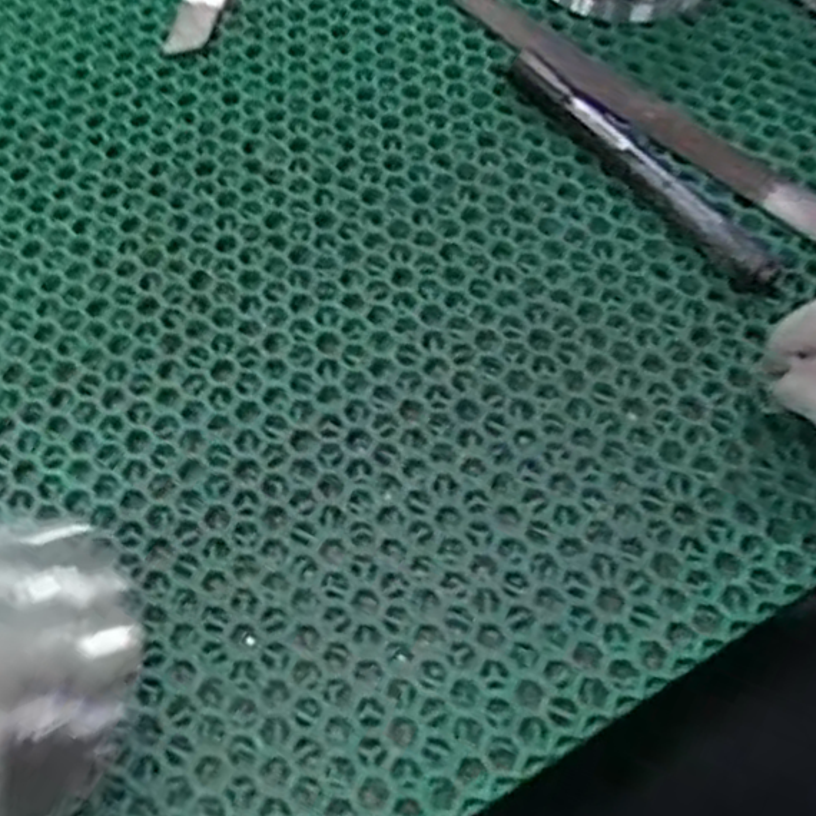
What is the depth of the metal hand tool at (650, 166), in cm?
42.5
